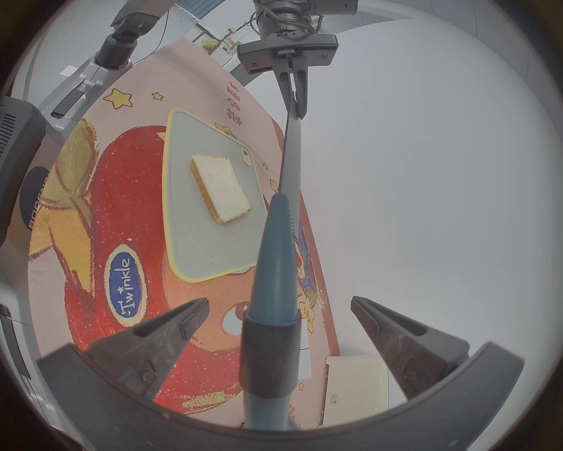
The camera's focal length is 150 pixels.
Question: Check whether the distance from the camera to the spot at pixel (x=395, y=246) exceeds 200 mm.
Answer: yes

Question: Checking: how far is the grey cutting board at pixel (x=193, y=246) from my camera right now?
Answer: about 150 mm

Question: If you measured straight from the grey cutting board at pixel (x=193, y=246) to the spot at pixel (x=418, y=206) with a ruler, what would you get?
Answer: about 574 mm

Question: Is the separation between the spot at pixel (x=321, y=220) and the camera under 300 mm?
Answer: no

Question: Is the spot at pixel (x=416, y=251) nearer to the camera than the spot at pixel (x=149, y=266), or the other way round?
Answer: the spot at pixel (x=149, y=266)

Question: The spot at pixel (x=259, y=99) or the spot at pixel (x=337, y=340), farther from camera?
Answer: the spot at pixel (x=259, y=99)

